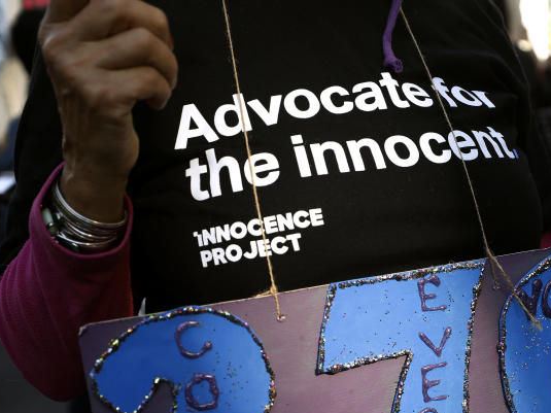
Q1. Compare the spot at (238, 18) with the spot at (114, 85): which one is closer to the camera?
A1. The spot at (114, 85)

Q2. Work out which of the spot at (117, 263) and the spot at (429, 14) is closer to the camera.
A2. The spot at (117, 263)

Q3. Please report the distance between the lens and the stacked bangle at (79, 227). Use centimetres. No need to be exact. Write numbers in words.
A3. One hundred four centimetres

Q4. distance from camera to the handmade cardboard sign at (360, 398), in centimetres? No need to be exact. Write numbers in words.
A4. One hundred nine centimetres

